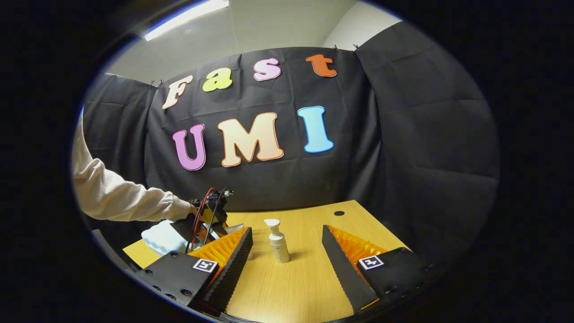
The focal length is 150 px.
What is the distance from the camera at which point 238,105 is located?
2.711ft

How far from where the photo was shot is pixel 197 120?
807 millimetres

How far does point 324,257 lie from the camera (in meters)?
0.369

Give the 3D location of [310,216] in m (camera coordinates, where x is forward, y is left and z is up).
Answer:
(0.702, -0.119, -0.306)

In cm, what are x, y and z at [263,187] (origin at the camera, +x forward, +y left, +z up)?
(82.1, 14.0, -14.8)

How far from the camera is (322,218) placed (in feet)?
2.184

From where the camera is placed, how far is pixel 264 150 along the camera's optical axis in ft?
2.626

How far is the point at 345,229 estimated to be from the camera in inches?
20.49

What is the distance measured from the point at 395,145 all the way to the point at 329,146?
419mm

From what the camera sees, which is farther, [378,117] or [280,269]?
[378,117]

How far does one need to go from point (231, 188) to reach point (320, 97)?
0.860 meters

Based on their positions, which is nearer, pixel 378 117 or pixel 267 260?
pixel 267 260

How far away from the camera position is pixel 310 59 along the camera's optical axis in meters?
0.840

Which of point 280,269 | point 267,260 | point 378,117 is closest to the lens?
point 280,269

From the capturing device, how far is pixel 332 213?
0.697 meters

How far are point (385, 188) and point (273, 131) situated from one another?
84.1cm

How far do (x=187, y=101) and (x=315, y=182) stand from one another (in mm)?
1179

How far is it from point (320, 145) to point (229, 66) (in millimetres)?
1075

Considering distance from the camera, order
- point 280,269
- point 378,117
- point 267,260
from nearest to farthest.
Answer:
point 280,269
point 267,260
point 378,117

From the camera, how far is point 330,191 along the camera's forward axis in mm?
826

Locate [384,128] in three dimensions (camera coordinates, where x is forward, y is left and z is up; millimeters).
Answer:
(736, -615, 266)

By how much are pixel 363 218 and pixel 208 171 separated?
922mm

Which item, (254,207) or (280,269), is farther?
(254,207)
